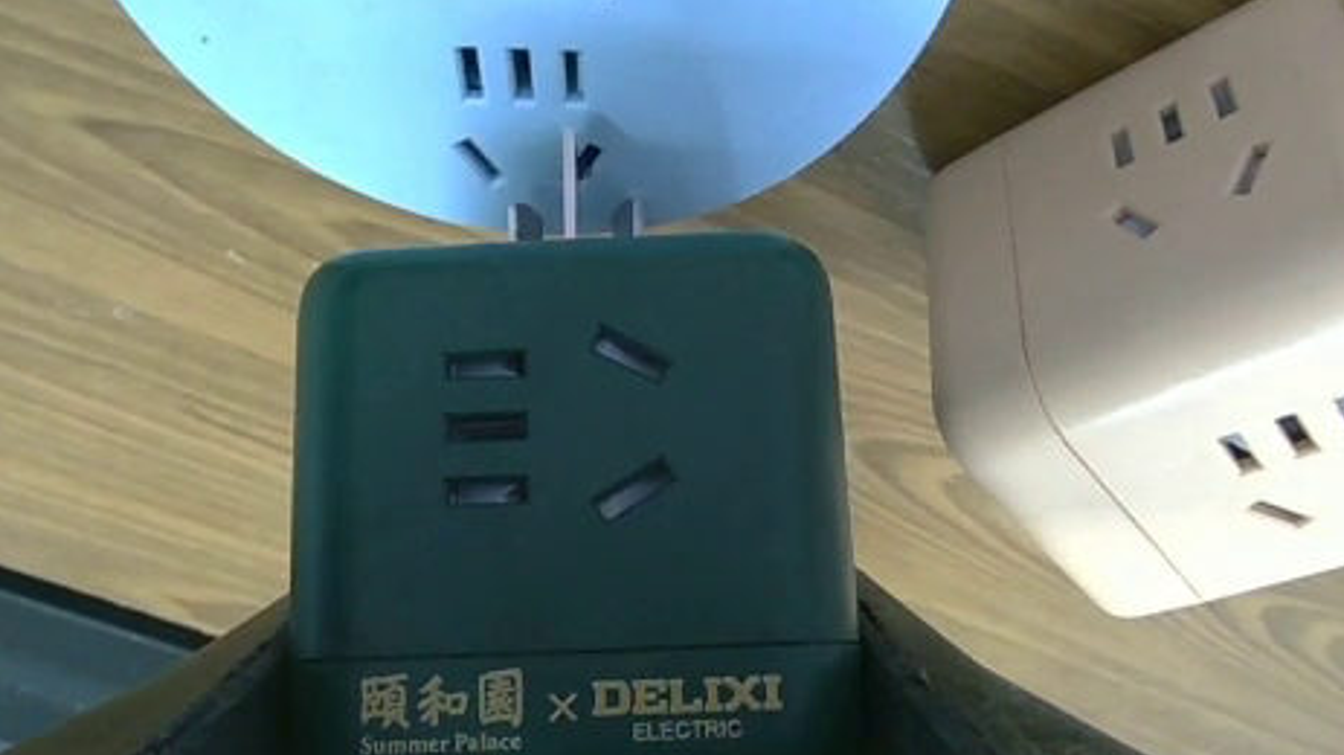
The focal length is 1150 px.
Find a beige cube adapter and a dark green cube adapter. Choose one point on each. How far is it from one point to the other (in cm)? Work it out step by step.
Beige cube adapter: at (1220, 370), depth ~ 12.8 cm
Dark green cube adapter: at (576, 579), depth ~ 11.1 cm
Difference across the image ~ 7.4 cm
Depth difference = 12.8 - 11.1 = 1.7 cm
Straight-line distance = sqrt(difference across the image**2 + depth difference**2) = sqrt(7.4**2 + 1.7**2) = 7.6 cm
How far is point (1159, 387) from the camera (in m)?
0.131
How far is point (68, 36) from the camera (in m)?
0.180
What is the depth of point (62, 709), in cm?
40.8
